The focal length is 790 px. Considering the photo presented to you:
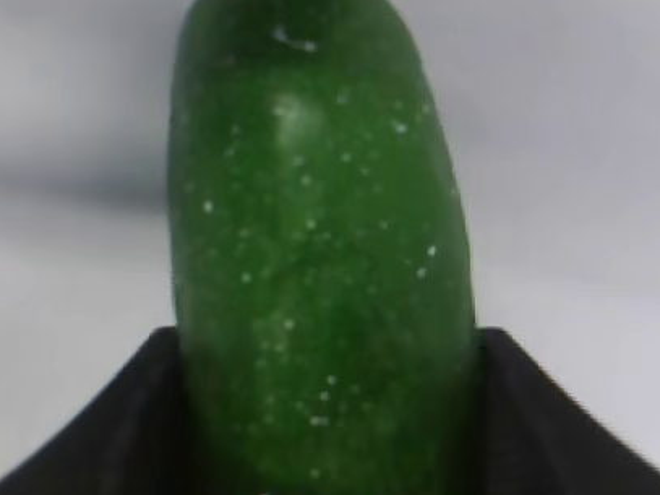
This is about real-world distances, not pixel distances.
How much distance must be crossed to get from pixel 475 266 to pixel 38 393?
0.079 meters

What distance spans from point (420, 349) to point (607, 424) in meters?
0.079

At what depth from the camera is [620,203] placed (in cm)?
15.6

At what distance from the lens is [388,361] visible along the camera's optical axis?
9.2cm

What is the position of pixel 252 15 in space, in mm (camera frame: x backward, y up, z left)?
(-98, 29, 10)

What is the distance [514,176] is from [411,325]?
0.067 m

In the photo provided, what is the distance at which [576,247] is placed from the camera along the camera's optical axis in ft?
0.505

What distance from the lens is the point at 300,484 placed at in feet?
0.300

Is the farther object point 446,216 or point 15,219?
point 15,219

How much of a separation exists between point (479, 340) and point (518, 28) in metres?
0.069

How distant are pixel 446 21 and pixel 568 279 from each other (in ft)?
0.178

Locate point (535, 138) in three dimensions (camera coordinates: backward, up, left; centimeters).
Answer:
(-15.1, 2.1, -3.9)

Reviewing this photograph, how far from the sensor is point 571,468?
81mm

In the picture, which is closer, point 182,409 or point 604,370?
point 182,409

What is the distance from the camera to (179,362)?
10.4cm

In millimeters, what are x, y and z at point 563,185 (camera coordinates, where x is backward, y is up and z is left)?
(-153, 12, -45)

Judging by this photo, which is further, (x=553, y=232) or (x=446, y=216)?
(x=553, y=232)

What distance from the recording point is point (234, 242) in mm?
93

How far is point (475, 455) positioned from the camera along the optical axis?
0.104m

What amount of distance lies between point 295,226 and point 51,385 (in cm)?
6.5

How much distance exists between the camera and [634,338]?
6.17 inches
